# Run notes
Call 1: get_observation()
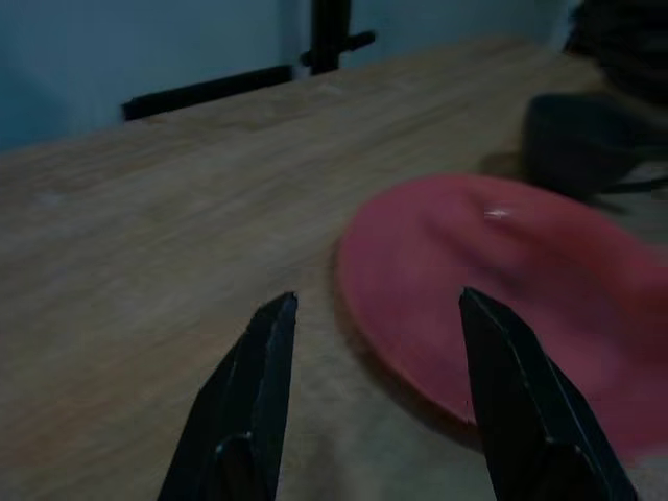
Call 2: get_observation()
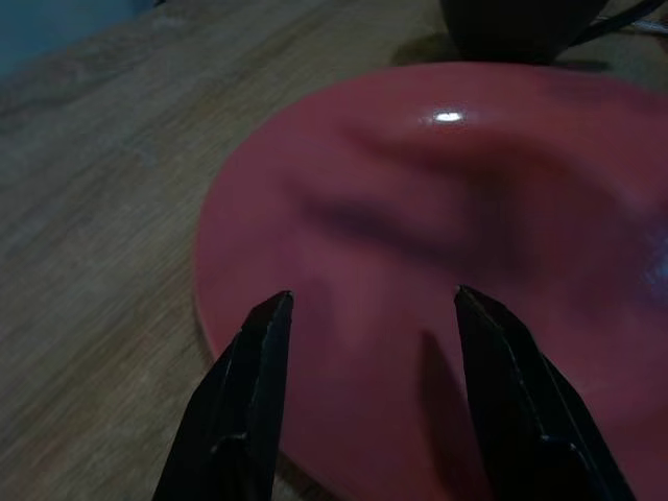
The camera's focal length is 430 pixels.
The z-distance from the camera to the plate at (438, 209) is 6 inches.
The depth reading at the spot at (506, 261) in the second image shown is 6 inches.
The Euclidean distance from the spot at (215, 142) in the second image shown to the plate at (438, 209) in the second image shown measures 5 inches.
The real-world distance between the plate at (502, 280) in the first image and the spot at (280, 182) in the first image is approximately 7 inches.
